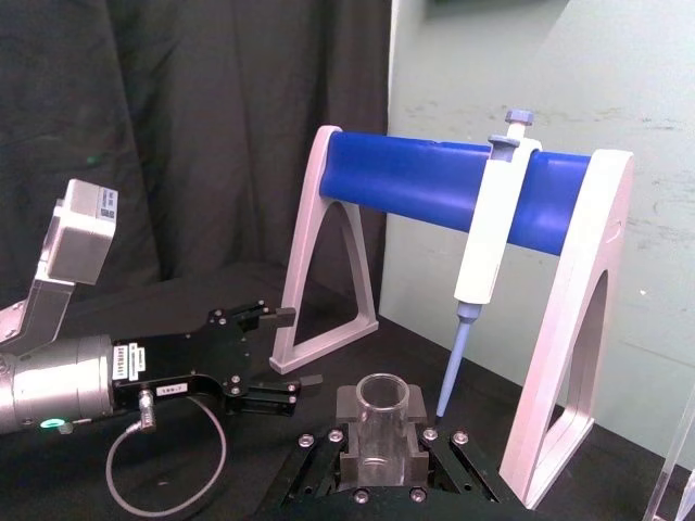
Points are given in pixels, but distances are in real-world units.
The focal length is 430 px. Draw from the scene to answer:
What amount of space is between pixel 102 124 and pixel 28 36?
12.5 cm

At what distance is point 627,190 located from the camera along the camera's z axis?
28.1 centimetres

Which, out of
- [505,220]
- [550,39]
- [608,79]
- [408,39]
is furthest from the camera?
[408,39]

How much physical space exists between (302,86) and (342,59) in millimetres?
96

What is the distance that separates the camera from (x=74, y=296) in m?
0.690

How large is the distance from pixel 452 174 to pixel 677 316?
1.636ft

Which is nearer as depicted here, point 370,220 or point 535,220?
point 535,220

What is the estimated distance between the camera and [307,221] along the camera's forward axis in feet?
1.545

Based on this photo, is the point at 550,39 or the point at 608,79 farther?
the point at 550,39

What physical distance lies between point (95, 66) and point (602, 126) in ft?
2.391

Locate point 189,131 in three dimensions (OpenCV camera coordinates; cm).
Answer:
(-26.0, -21.5, 70.6)

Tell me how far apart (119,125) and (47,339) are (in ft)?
1.580

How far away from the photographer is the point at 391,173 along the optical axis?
39.9 cm

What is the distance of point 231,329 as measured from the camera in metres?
0.357

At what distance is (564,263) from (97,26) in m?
0.647

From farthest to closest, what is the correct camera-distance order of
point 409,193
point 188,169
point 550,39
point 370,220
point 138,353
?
point 370,220
point 188,169
point 550,39
point 409,193
point 138,353

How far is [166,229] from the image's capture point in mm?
746

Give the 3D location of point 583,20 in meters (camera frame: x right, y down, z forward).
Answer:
(0.340, -0.347, 0.608)

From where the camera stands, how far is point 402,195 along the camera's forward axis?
1.281 feet

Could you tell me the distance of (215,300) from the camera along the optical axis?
69.4 cm

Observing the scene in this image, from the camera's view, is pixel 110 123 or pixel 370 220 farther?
pixel 370 220

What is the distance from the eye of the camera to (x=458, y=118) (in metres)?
0.792

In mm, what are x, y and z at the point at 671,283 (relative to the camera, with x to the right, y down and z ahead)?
(469, 32, 611)
